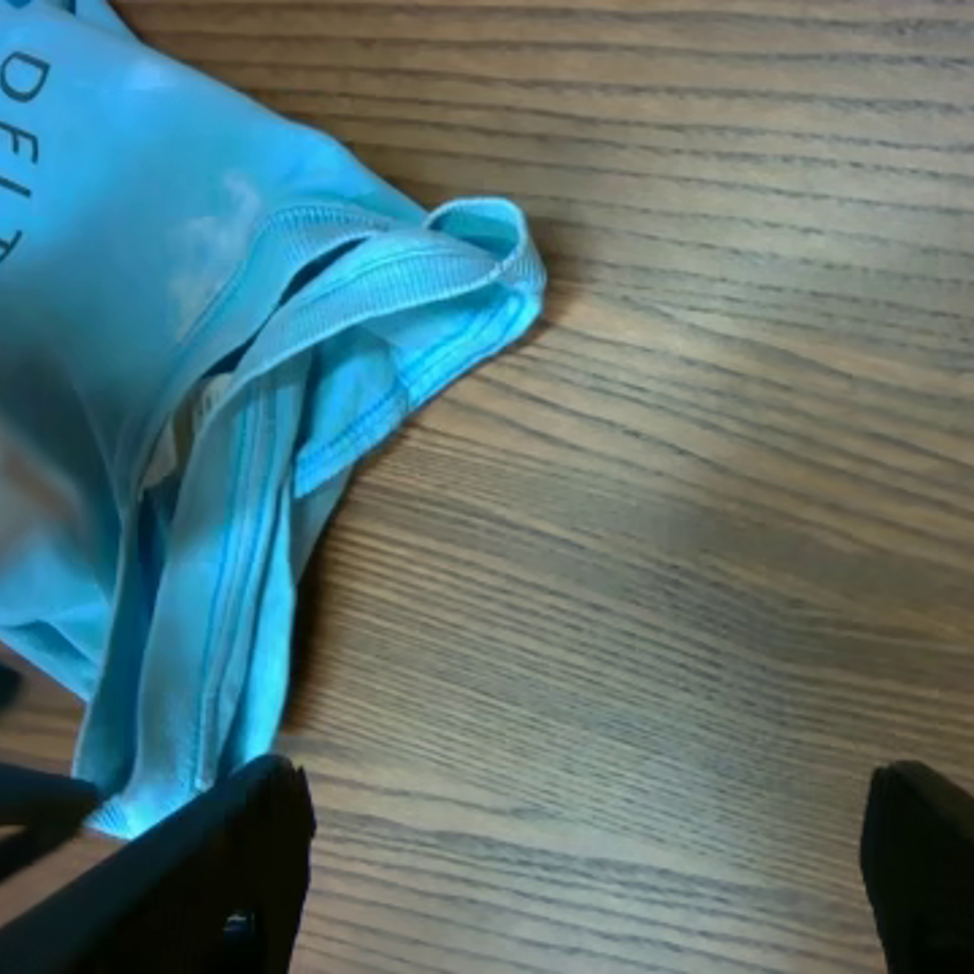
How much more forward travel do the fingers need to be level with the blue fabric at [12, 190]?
17.7 centimeters more.
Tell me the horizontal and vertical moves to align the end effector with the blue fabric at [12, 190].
15.8 centimeters to the left and 4.5 centimeters up in the gripper frame.
